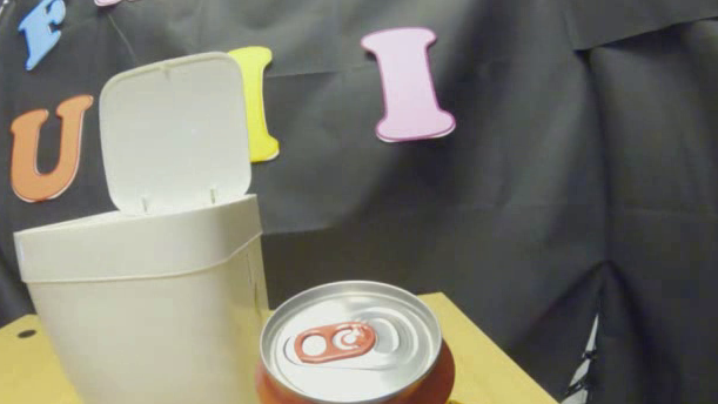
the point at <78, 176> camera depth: 75.3cm
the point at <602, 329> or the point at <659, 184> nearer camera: the point at <659, 184>
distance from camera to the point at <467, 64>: 76.9cm
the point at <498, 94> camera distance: 78.2cm
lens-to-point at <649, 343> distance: 59.0cm
